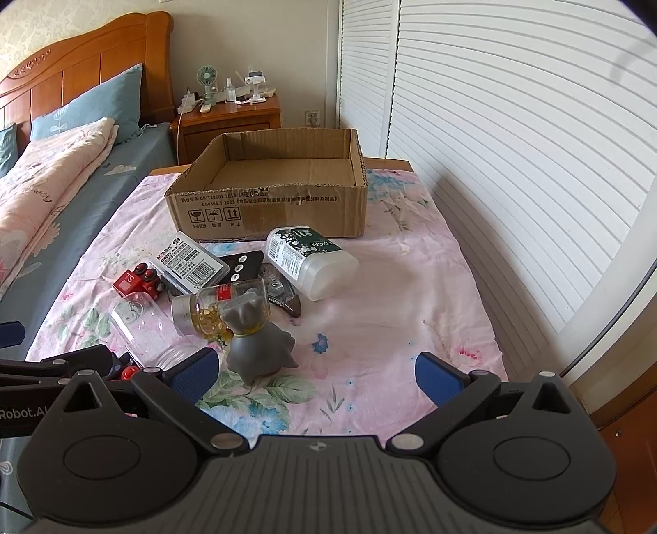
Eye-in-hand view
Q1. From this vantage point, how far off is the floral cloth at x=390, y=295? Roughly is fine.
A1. 32 cm

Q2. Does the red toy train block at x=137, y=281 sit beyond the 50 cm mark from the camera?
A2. No

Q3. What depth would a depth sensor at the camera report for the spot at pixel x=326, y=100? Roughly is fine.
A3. 146 cm

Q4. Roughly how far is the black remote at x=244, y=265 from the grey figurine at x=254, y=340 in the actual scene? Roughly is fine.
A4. 12 cm

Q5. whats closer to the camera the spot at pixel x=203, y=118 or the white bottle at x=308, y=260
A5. The white bottle at x=308, y=260

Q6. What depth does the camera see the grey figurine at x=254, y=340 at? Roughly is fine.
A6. 24 cm

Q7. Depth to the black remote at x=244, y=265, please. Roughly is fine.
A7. 33 cm

